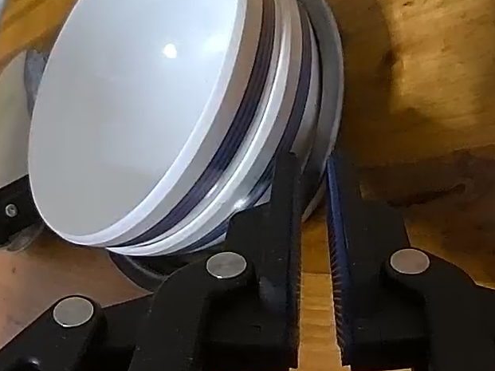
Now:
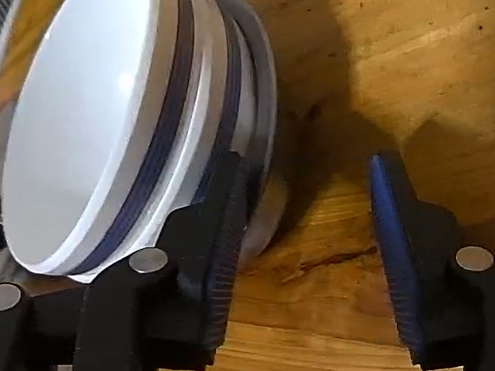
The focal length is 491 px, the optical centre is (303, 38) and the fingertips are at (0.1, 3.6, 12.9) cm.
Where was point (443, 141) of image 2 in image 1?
out of view
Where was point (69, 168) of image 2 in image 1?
[113, 140]
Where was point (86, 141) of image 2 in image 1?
[134, 109]
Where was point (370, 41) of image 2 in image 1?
out of view
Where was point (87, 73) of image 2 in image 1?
[135, 37]
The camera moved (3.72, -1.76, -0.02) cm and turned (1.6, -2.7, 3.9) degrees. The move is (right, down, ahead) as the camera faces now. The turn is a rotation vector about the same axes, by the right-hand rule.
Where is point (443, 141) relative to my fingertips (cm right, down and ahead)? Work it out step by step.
Same point in image 1: out of view, so can't triangulate
Depth by eye ≈ 13.8 cm
Right of the camera ≈ 4.1 cm
Down from the camera ≈ 3.0 cm
Offset = (right, down, depth) - fingertips = (4.1, 3.0, 13.8) - (0.1, 3.6, 12.9) = (4.0, -0.6, 0.9) cm
Is that point where the fingertips would close? maybe
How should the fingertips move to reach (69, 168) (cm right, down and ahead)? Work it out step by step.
Same point in image 1: (113, 140)
Lens distortion: too large to triangulate
Depth by eye ≈ 16.8 cm
Right of the camera ≈ -9.0 cm
Down from the camera ≈ 5.0 cm
Offset = (right, down, depth) - fingertips = (-9.0, 5.0, 16.8) - (0.1, 3.6, 12.9) = (-9.1, 1.4, 3.9) cm
Is that point where the fingertips would close? no
